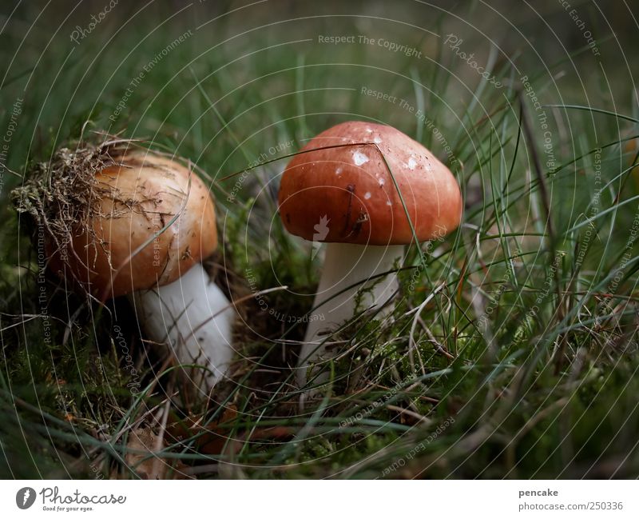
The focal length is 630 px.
Operator: Let me check the distance from the white mushroom stem at pixel (347,297) to the mushroom at pixel (363,219).
A: 1.9 centimetres B: 0.9 centimetres C: 4.2 centimetres
Robot: C
Operator: Let me know the depth of the white mushroom stem at pixel (347,297).
A: 33.1 centimetres B: 22.0 centimetres
Robot: B
Operator: For this image, determine the depth of the mushroom at pixel (363,219).
A: 5.3 centimetres B: 18.6 centimetres C: 2.8 centimetres D: 9.9 centimetres
Robot: B
Operator: Please give distance of point (367,236) from point (396,153).
A: 1.3 centimetres B: 2.7 centimetres C: 0.6 centimetres D: 0.3 centimetres
Robot: B
Operator: How far away does point (396,153) sit from the point where this was shot?
A: 37.3 centimetres B: 72.5 centimetres C: 19.2 centimetres
Robot: C
Operator: From where the camera is, is point (176,311) the more distant one compared to point (367,236)?
A: No B: Yes
Robot: B
Operator: What's the distance from my viewpoint to point (557,401)?
A: 16.7 centimetres B: 7.8 centimetres
Robot: A
Operator: Estimate, in the real 3D scene, the distance from point (176,311) to point (557,401).
A: 12.9 centimetres B: 7.0 centimetres
Robot: A
